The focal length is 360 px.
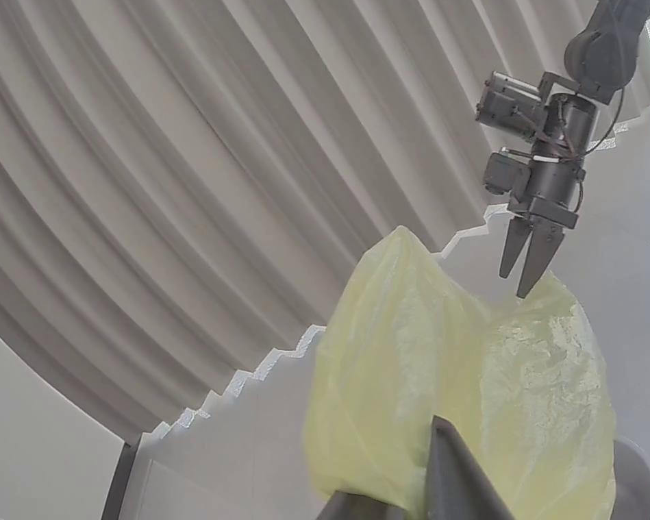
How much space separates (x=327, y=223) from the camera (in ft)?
4.73

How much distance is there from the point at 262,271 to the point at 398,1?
3.860 feet

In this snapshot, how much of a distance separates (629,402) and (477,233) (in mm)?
966

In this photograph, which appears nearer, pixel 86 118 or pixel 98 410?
pixel 86 118

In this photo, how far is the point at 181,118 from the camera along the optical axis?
1218 mm

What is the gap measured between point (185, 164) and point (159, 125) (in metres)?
0.17

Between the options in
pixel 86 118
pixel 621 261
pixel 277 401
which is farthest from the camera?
pixel 277 401

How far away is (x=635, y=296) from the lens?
76.5cm

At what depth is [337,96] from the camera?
46.94 inches

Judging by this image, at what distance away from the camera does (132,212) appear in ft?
4.58

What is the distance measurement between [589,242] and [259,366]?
1.53 m

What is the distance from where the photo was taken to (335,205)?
1422 mm

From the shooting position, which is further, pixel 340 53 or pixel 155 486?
pixel 155 486

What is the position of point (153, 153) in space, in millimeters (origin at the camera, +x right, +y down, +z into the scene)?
(-651, -381, 1275)

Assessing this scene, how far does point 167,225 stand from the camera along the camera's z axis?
1361 mm

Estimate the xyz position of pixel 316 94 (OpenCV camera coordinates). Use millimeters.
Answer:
(-48, -586, 1207)

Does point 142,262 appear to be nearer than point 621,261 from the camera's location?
No

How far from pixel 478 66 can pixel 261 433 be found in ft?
5.62

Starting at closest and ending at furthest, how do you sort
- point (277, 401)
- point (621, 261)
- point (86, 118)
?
point (621, 261)
point (86, 118)
point (277, 401)

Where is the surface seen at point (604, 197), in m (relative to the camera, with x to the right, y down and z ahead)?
(1.074, -0.236, 1.099)

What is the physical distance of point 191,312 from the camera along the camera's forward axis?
60.93 inches

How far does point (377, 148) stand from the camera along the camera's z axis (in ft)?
4.17

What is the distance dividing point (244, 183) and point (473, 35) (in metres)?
1.05
